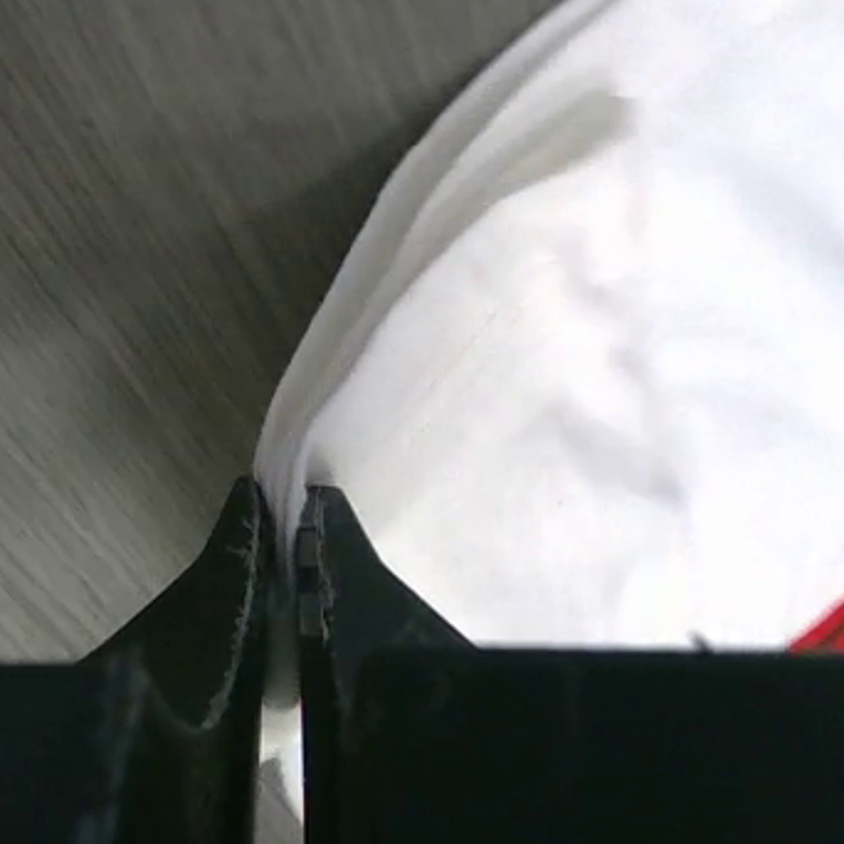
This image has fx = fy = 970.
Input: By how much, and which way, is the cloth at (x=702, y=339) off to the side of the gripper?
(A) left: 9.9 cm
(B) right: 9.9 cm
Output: (B) right: 9.9 cm
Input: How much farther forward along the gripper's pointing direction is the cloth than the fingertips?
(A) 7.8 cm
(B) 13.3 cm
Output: (A) 7.8 cm
